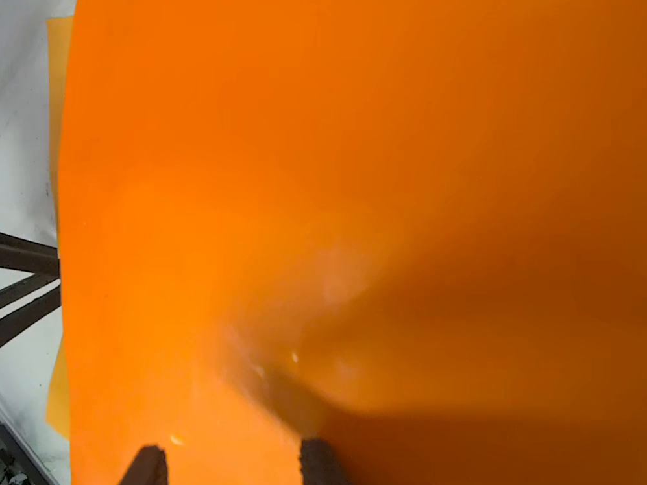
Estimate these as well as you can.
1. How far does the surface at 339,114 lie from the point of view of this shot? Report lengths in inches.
From the look of it, the surface at 339,114 is 3.8 in from the camera.
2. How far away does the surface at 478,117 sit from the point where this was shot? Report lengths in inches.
The z-distance from the camera to the surface at 478,117 is 3.2 in.
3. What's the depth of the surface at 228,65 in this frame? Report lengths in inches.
The depth of the surface at 228,65 is 4.4 in.
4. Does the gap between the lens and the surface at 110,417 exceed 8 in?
No
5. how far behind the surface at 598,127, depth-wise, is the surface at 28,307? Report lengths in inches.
Measured from the camera, the surface at 28,307 sits behind the surface at 598,127 by 5.4 in.
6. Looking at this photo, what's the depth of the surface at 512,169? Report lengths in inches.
The distance between the lens and the surface at 512,169 is 3.2 in.
